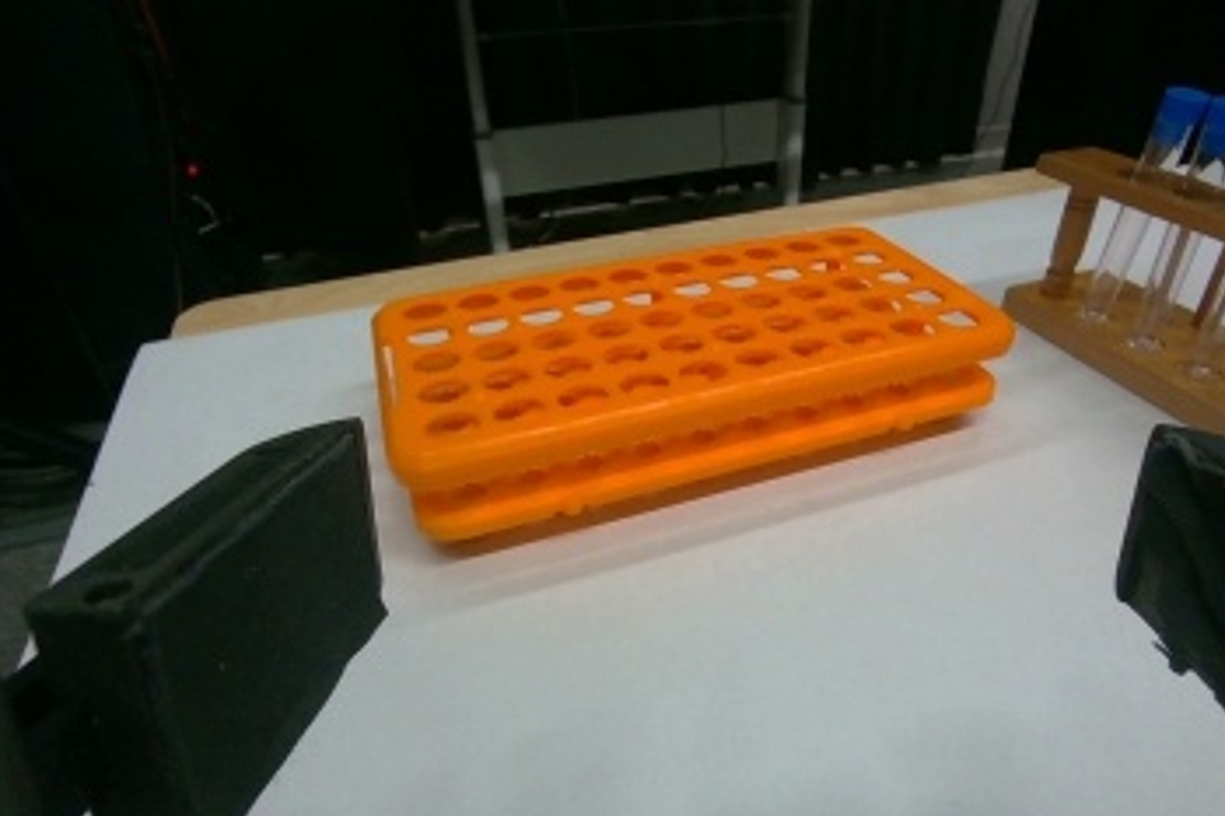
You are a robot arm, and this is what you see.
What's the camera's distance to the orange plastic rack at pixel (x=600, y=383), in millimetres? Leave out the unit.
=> 274
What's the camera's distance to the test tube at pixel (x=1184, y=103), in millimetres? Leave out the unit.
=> 308
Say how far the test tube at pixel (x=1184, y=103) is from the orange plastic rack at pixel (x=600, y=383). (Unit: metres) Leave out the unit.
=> 0.26
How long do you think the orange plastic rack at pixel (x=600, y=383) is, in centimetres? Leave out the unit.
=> 24
